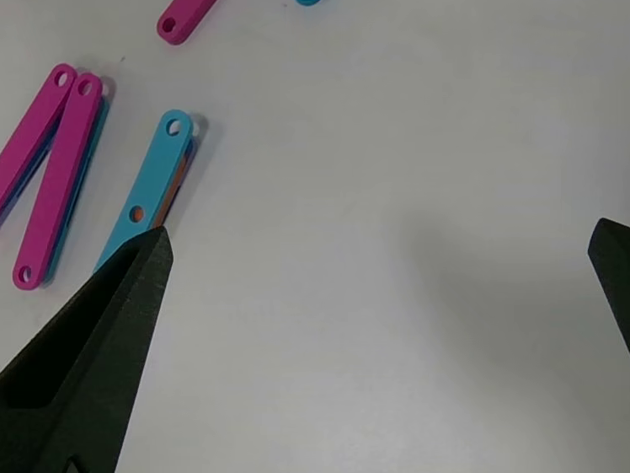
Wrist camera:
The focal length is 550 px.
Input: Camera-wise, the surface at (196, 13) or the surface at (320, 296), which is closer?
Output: surface at (320, 296)
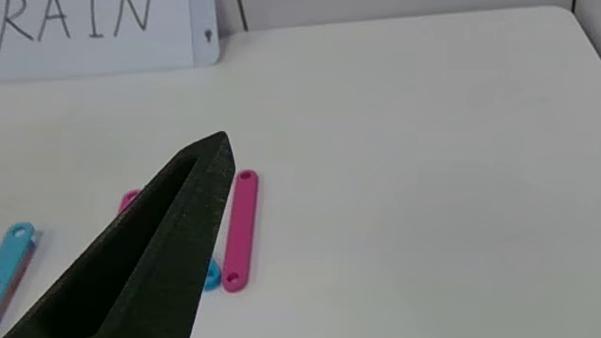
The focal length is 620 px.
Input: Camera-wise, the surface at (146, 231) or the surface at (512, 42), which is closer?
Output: surface at (146, 231)
